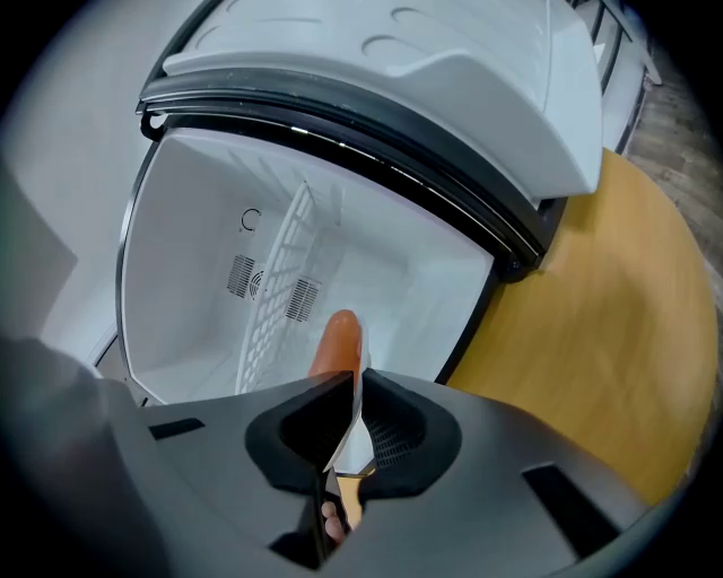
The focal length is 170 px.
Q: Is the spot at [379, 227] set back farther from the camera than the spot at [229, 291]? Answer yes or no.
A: no
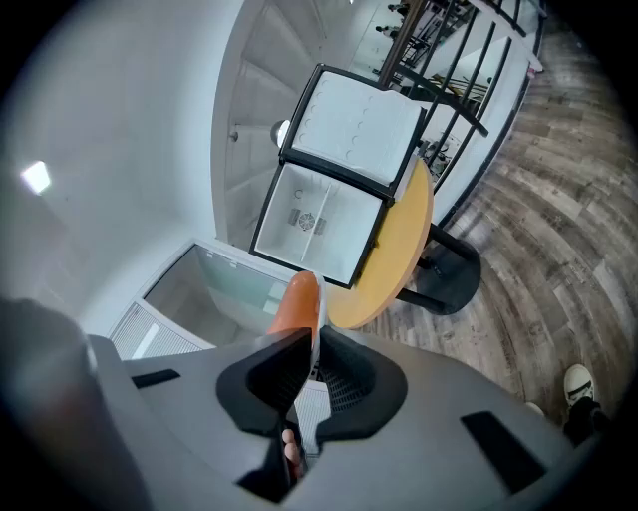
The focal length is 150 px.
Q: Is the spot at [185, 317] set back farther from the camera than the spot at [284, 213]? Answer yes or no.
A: yes
